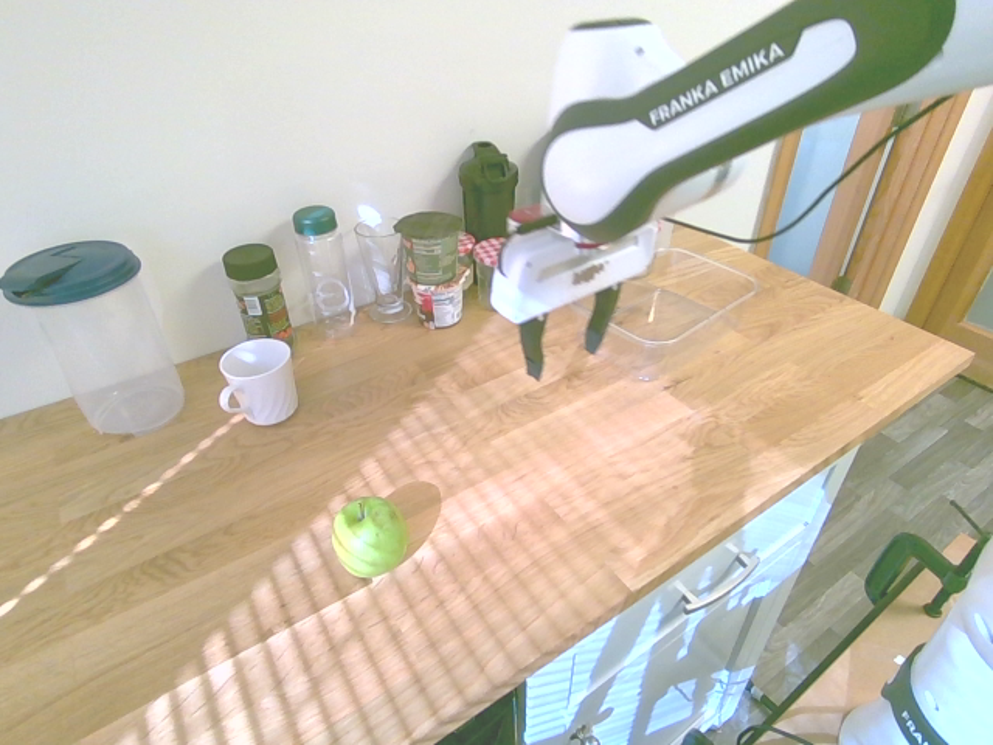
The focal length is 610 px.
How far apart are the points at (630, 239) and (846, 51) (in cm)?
33.7
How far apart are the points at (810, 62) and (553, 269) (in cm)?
30.0
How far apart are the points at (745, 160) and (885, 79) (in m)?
0.179
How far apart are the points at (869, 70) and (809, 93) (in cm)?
2.7
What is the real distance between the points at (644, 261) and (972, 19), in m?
0.391
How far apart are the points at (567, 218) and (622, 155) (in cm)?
6.2
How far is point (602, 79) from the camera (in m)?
0.477
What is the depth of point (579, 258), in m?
0.599
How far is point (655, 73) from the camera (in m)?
0.461
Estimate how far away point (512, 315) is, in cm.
58.0
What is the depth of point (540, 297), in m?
0.590
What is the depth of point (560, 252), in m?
0.573
